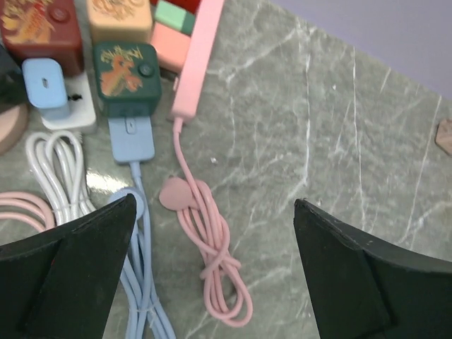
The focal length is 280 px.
(1) Pushing it toward the image centre, which direction does the green plug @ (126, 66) go: right or left?
Solution: right
(2) Would the green plug be left of centre in a horizontally flipped copy of this image?
Solution: no
